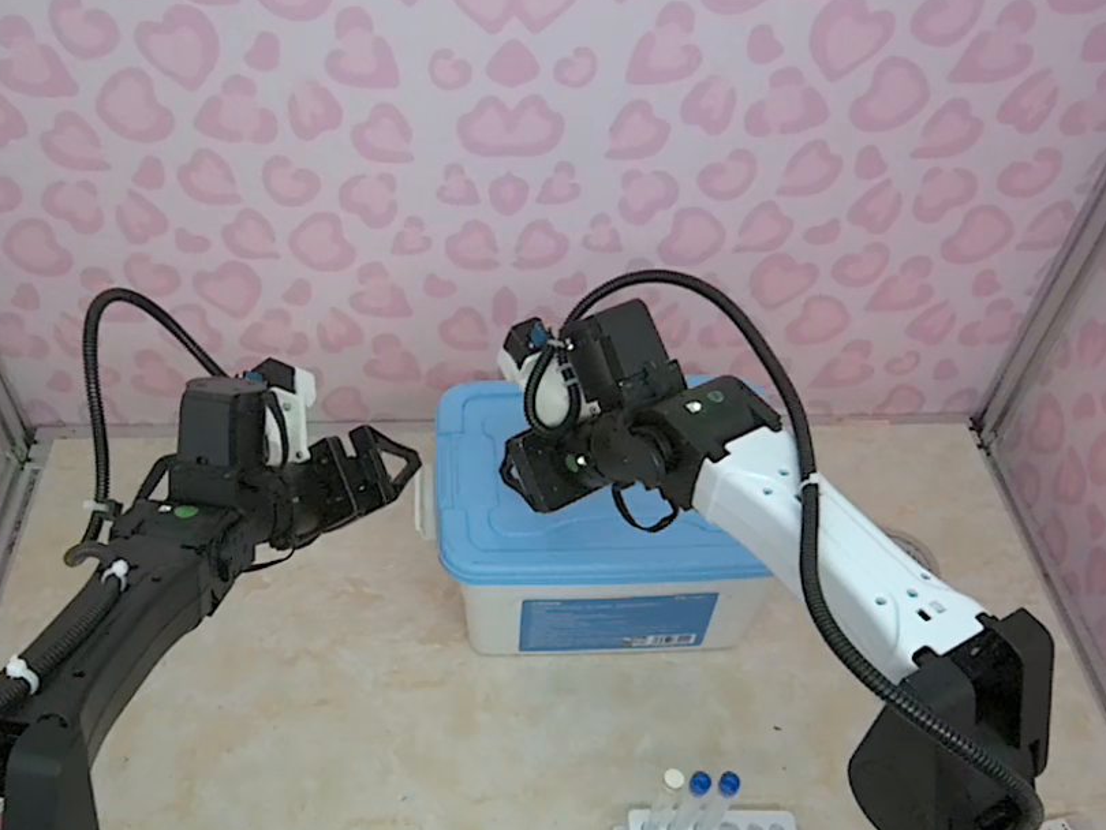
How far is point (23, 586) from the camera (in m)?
1.100
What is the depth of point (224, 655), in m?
1.031
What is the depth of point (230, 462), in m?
0.706
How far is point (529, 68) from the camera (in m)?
0.943
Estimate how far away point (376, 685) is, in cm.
101.1
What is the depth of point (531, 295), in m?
1.128
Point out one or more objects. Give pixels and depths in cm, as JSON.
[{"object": "cork stoppered test tube", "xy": [673, 780], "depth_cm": 76.9}, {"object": "white plastic storage bin", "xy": [684, 616], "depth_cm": 95.6}]
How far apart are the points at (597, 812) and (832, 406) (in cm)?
62.2
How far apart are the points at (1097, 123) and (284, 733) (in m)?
0.974
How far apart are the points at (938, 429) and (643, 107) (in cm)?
56.6
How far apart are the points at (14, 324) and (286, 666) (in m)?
0.505
